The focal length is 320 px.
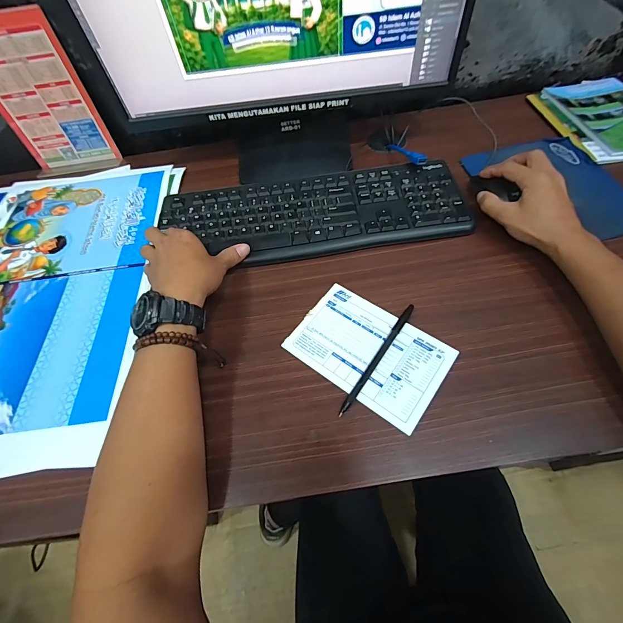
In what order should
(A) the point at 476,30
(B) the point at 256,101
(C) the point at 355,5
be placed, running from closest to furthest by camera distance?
(C) the point at 355,5 < (B) the point at 256,101 < (A) the point at 476,30

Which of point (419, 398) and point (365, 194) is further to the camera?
point (365, 194)

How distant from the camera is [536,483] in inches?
36.52

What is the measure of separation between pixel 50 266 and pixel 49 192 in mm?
187

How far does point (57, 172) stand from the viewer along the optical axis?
1.972ft

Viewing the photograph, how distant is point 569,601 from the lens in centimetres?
81.0

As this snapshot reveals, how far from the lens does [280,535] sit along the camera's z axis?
0.799 m

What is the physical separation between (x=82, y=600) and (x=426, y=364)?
1.084 feet

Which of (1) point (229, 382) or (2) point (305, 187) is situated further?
(2) point (305, 187)

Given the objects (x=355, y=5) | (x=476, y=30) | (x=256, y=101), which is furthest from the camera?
(x=476, y=30)

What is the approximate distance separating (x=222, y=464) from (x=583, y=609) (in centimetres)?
108.4

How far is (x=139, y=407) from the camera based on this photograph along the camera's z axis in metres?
0.260

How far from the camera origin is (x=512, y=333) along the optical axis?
35.5 centimetres

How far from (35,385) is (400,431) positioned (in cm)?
40.5

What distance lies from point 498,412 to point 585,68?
0.724 meters

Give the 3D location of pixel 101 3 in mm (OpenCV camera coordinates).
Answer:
(-251, -368, 381)

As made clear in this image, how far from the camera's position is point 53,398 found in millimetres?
350

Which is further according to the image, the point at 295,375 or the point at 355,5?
the point at 355,5

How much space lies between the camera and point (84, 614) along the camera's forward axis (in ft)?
0.671

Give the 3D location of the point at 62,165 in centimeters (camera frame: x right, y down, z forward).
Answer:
(-47.5, -27.8, 60.8)

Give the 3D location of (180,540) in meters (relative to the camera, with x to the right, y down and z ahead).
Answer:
(-0.100, 0.175, 0.244)

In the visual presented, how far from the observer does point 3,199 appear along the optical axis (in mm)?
553

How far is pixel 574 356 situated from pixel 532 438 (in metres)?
0.105
